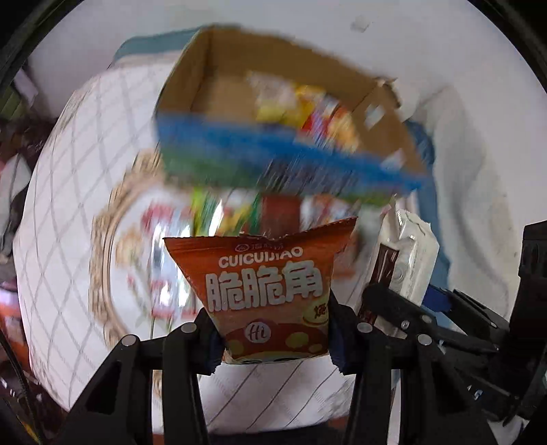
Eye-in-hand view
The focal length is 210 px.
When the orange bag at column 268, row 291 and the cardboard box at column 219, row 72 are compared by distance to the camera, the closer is the orange bag.
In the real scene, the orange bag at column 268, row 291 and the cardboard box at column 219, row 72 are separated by 0.360 m, point to point.
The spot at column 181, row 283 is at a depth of 0.227 m.
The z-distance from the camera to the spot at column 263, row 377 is 0.233 m.
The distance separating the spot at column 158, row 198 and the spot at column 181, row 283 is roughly 0.107 m.
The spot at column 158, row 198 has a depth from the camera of 0.228 m.
